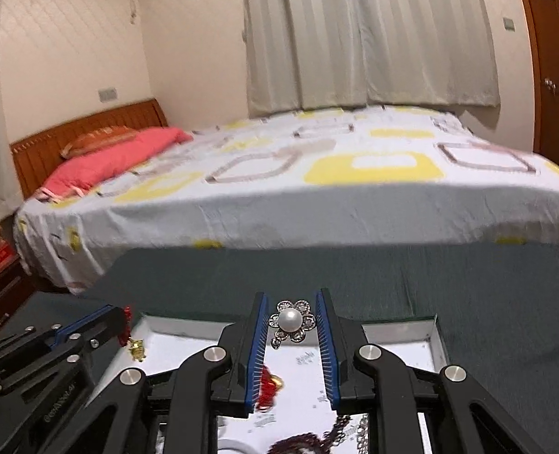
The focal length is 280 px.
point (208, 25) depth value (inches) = 64.4
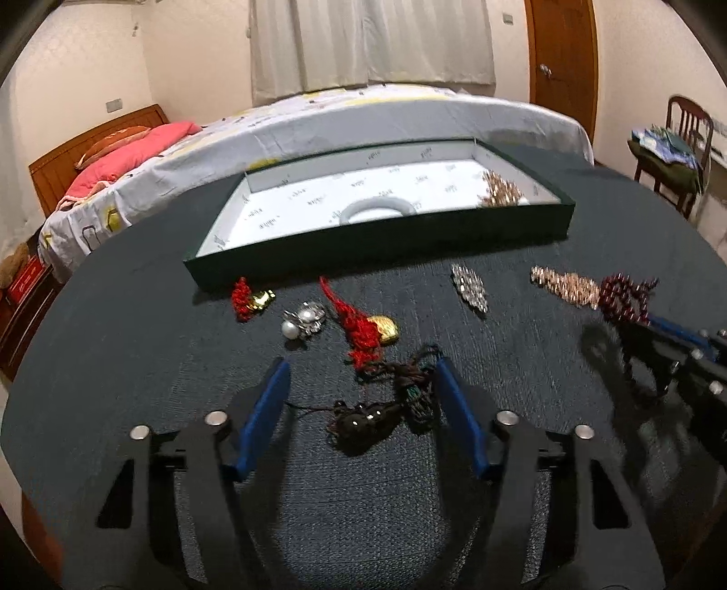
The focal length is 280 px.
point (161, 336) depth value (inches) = 6.9
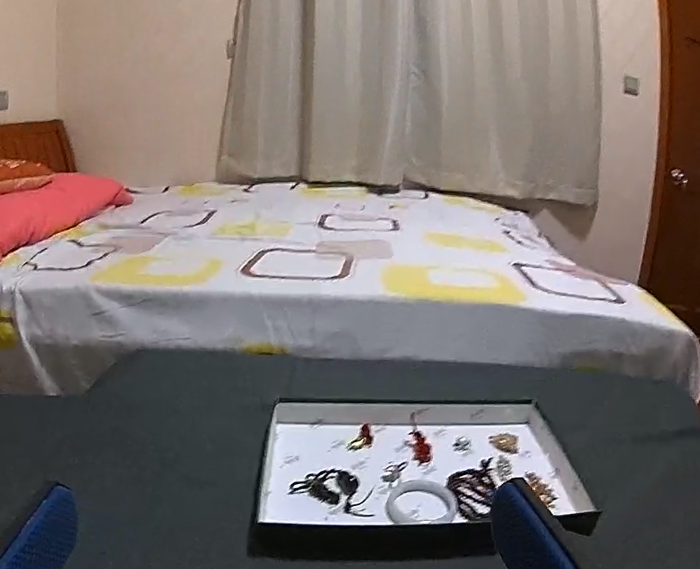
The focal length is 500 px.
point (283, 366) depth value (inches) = 30.6
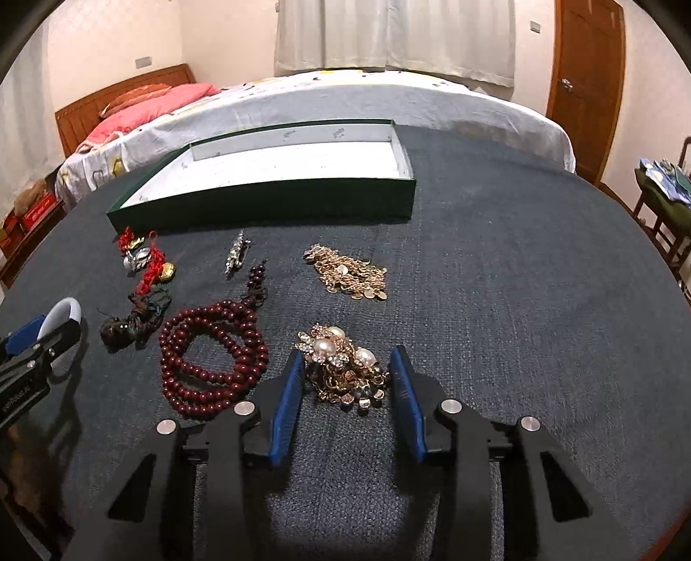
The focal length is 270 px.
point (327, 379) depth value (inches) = 4.5
